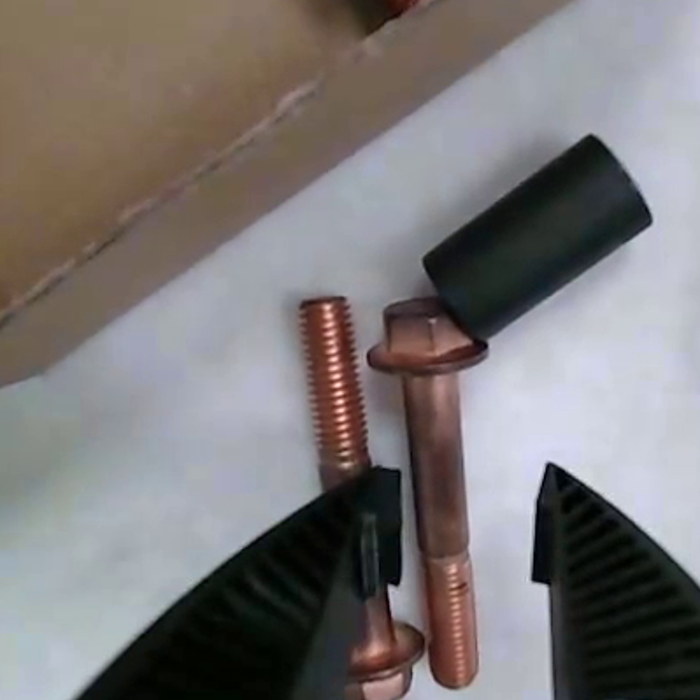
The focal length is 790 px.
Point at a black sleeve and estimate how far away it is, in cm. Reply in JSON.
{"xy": [539, 235], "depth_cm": 12.8}
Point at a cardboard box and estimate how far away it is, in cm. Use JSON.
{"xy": [123, 118], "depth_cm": 14.8}
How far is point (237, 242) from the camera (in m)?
0.150
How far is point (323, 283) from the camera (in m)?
0.150
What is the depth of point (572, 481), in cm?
12.7
